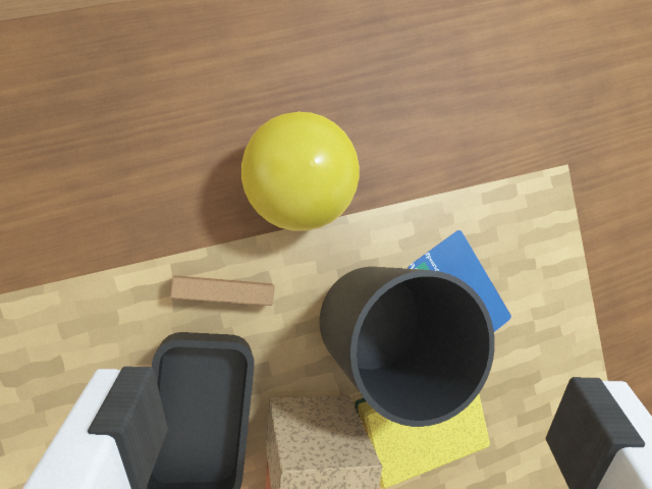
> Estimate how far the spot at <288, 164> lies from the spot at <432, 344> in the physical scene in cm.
16.2
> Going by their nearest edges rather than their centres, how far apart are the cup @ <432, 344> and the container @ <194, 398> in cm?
4.9
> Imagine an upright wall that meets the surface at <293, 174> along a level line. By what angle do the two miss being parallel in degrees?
69
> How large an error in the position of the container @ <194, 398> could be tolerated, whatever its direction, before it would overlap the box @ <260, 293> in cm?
2.4
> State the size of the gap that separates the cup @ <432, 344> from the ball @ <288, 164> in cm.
4.0
